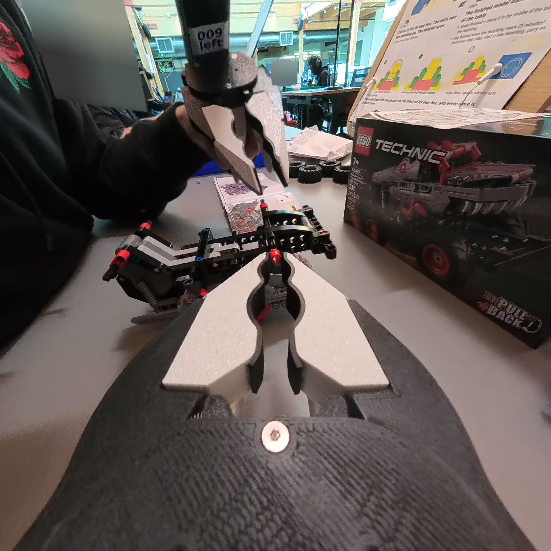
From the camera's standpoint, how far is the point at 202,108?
8.78 inches

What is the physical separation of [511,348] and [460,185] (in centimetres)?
14.1

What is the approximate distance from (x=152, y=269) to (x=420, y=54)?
505 mm

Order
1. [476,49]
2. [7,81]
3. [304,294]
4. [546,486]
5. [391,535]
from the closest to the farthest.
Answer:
[391,535]
[304,294]
[546,486]
[7,81]
[476,49]

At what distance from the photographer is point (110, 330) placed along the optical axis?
9.14 inches

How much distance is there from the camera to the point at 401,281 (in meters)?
0.258

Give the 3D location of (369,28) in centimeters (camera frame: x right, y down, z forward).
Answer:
(189.3, -498.2, 466.9)

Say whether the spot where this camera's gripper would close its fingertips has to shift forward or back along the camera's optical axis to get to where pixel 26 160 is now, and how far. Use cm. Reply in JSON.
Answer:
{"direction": "forward", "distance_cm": 8.7}

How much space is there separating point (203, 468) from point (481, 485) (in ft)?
0.181

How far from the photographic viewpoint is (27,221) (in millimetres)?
234

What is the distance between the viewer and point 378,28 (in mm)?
4670

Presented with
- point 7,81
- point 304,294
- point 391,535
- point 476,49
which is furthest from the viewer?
point 476,49

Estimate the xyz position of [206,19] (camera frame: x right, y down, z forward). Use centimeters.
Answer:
(-6.0, -22.4, 20.2)

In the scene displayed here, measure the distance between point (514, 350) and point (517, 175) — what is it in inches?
5.32

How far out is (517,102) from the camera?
24.9cm

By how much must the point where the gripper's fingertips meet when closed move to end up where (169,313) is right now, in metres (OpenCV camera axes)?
(-0.097, 0.049, 0.060)

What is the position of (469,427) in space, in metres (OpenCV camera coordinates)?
(0.125, 0.098, 0.149)

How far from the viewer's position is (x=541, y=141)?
0.149m

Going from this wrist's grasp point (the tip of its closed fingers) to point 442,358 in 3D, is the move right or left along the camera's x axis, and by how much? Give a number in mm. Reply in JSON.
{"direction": "right", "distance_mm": 134}

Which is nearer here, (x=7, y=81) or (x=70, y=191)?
(x=7, y=81)

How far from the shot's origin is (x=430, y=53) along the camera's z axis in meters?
0.348

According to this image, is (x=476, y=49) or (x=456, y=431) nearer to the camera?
(x=456, y=431)

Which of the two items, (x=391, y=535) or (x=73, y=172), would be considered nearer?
(x=391, y=535)

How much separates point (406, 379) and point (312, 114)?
14.946 ft

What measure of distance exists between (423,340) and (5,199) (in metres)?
0.402

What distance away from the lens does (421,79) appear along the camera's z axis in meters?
0.354

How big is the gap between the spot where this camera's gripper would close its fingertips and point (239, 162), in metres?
0.112
